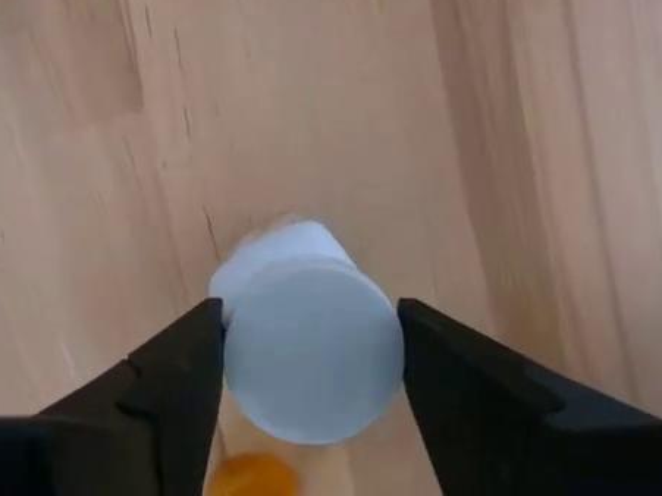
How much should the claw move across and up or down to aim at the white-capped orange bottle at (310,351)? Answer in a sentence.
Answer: Jog 0.2 centimetres to the left and 0.2 centimetres down.
